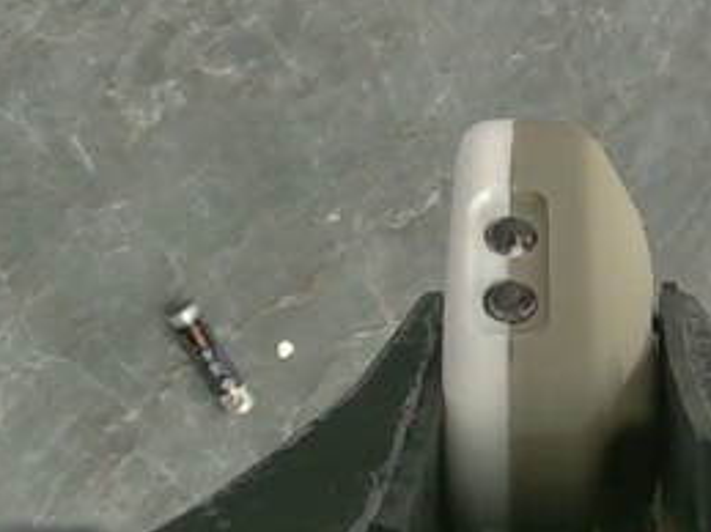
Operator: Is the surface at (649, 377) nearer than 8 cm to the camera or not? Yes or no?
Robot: No
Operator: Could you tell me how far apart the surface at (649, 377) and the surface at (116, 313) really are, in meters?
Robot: 0.297 m
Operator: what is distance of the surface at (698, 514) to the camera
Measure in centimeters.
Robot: 8.2 cm
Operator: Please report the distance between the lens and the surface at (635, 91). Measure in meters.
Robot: 0.629 m
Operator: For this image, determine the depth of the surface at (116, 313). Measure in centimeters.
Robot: 39.5 cm
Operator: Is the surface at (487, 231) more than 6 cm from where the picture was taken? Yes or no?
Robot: Yes
